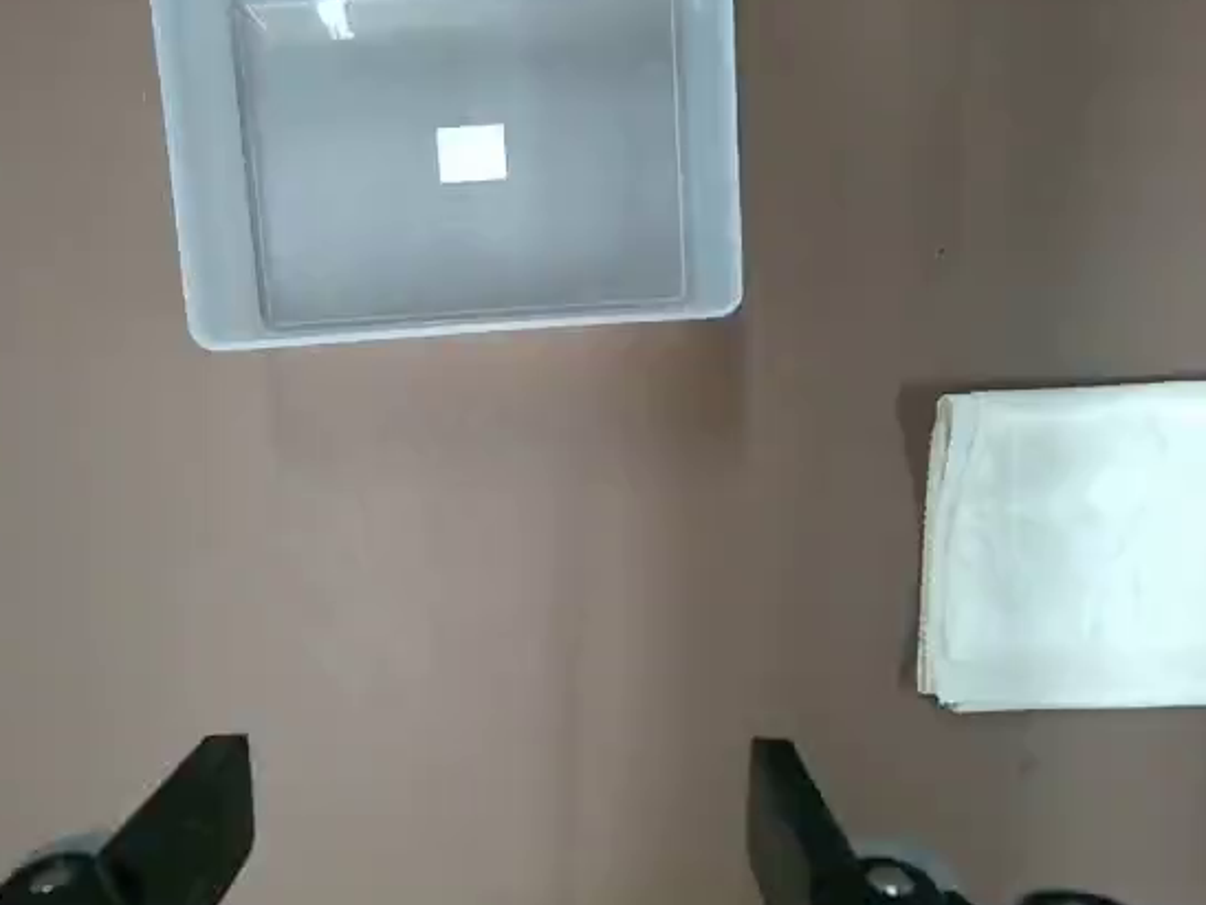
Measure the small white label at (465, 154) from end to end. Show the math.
Real size ≈ 4.5 cm
Edges: (439, 157), (505, 151)
Size in the image = √((505 − 439)² + (157 − 151)²) = 66 px
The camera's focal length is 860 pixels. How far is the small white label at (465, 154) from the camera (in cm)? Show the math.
Distance from the camera = focal length × real size / size in the image = 860 × 4.5 / 66 = 58.6 cm
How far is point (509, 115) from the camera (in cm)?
57.5
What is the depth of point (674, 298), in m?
0.59
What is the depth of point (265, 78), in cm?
56.8
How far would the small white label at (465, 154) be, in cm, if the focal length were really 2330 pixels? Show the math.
Distance from the camera = focal length × real size / size in the image = 2330 × 4.5 / 66 = 158.9 cm
